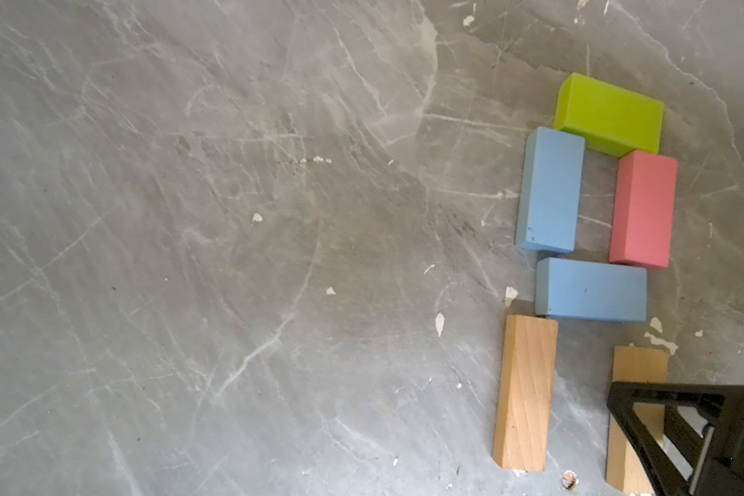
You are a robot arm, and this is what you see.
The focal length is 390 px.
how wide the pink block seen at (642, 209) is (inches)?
about 1.3 in
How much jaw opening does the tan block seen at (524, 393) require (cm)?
about 2.8 cm
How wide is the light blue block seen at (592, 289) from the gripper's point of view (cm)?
about 3.0 cm
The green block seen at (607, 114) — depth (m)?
about 0.217 m
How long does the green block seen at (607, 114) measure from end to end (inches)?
about 2.5 in
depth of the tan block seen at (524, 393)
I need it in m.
about 0.203 m
